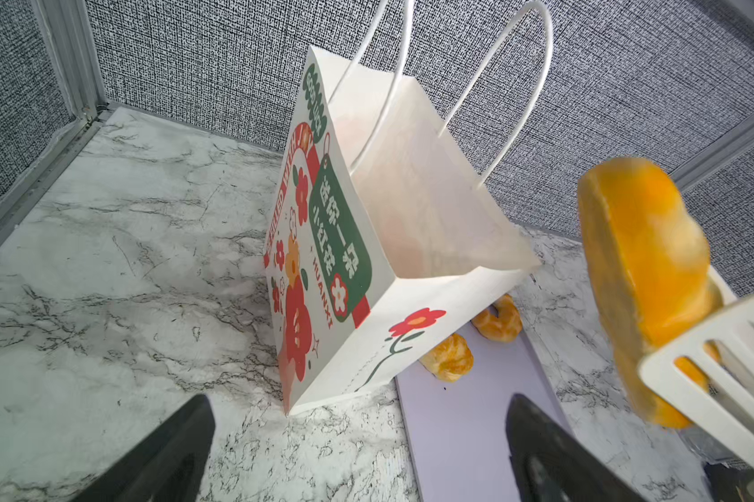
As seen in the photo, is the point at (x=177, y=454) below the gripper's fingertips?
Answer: Yes
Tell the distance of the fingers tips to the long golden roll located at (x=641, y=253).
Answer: Roughly 121 millimeters
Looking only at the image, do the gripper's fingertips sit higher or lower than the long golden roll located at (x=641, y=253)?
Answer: Lower
